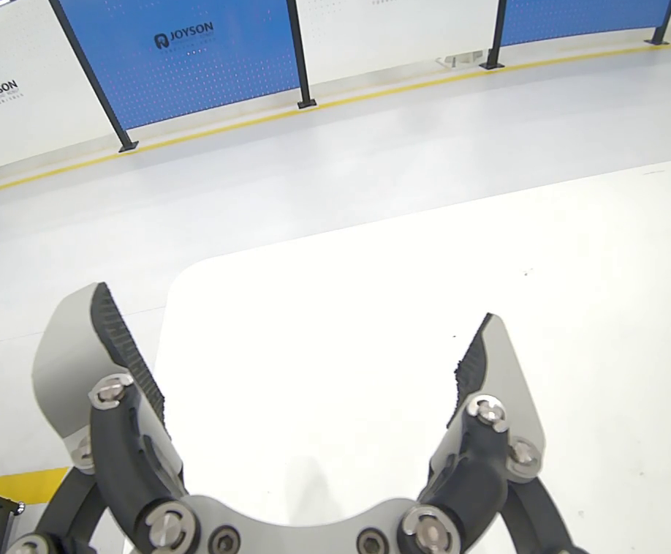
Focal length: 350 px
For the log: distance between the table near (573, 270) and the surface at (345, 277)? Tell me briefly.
It's about 0.7 ft.

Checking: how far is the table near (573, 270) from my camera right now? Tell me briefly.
About 1.2 ft from the camera.

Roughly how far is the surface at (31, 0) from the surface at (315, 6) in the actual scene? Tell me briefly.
5.3 ft

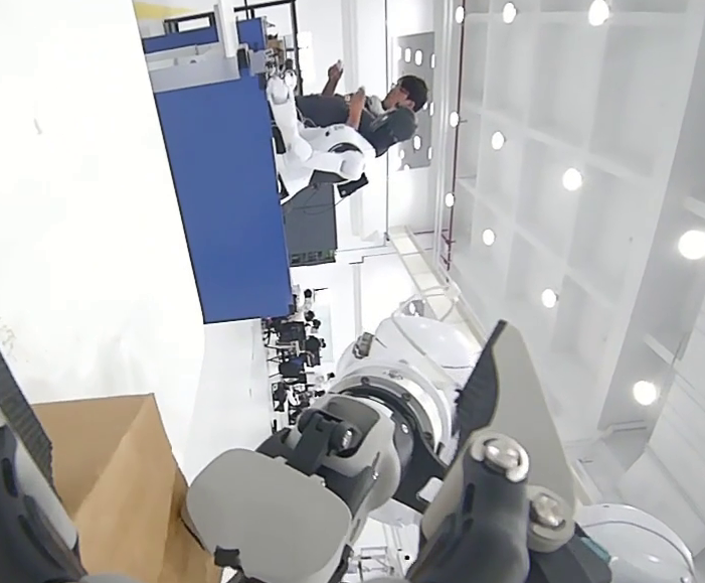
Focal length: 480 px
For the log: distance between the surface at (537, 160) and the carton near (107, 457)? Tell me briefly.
It's about 22.5 ft.

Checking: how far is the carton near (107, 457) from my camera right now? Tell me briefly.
About 0.4 ft from the camera.

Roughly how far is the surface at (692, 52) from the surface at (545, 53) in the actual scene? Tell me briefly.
5.6 ft

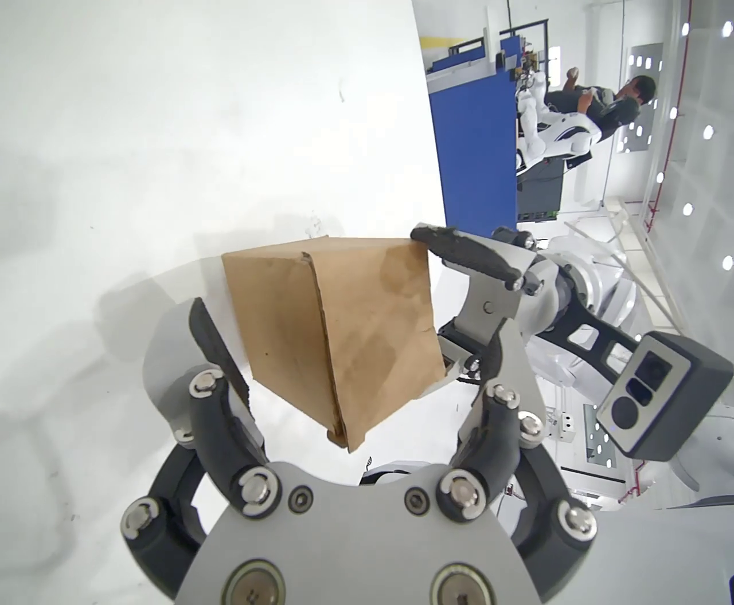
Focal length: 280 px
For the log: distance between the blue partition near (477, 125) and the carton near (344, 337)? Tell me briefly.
It's about 3.4 ft.

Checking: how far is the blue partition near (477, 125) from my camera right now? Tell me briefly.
About 2.8 ft from the camera.

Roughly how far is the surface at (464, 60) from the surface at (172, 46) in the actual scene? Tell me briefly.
9.5 ft

